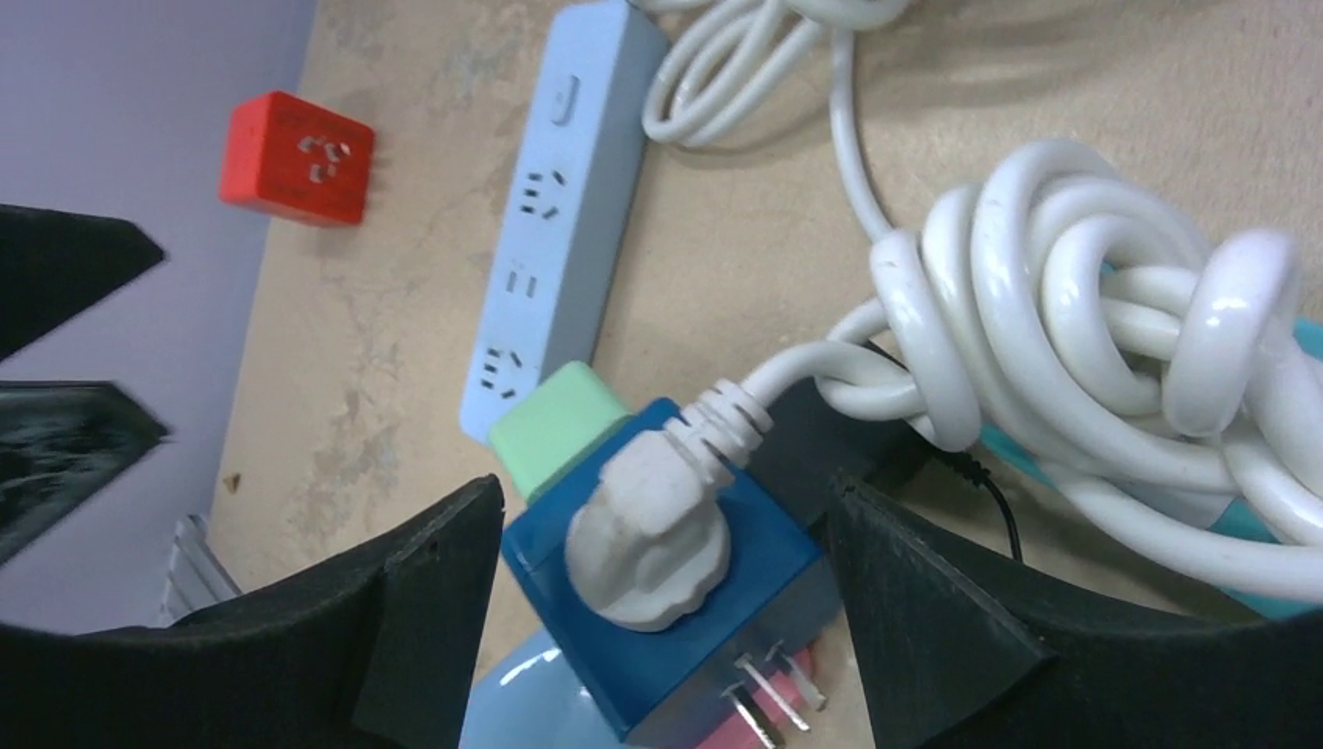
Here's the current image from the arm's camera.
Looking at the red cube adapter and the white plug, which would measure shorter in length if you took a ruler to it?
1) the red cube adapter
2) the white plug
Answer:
2
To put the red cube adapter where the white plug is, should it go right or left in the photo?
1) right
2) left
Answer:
1
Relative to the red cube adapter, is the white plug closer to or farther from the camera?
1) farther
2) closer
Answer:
2
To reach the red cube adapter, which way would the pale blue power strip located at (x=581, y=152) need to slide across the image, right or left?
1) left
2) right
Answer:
1
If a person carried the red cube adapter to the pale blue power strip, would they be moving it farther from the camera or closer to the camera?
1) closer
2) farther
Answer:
1
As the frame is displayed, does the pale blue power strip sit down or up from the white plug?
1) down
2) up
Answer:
2
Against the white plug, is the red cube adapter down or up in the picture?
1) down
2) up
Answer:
2
